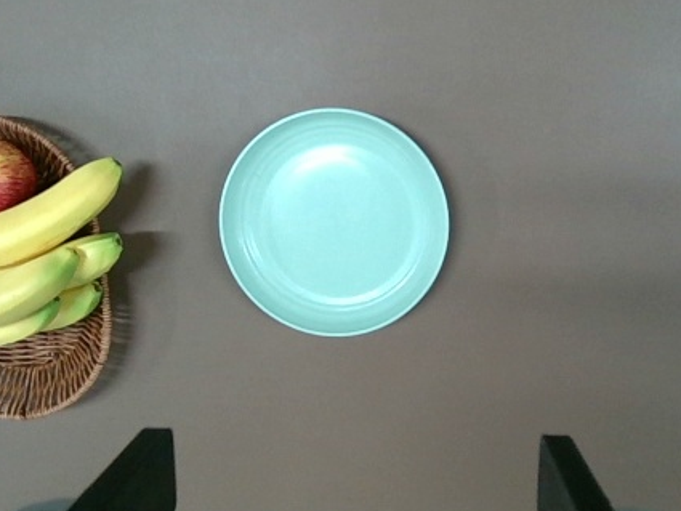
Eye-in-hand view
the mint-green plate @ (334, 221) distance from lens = 55.7 centimetres
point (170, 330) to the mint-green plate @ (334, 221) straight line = 19.1 centimetres
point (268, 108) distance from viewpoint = 54.8 centimetres
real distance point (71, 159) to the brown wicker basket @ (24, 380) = 21.7 centimetres
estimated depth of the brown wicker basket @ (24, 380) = 62.0 centimetres
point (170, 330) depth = 60.5 centimetres
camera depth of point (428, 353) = 57.4 centimetres
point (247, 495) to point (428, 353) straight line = 23.4 centimetres
